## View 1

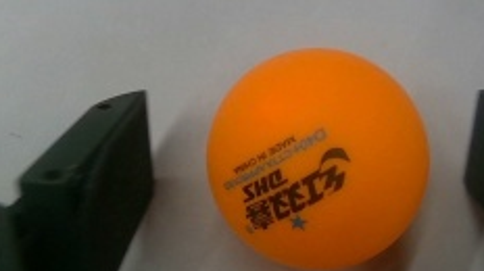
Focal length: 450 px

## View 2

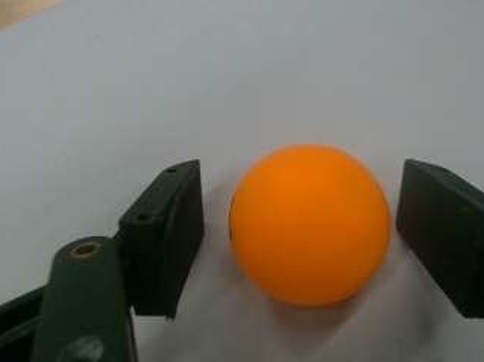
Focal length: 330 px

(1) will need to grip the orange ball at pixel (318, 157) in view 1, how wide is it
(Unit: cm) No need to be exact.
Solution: Just about 4 cm.
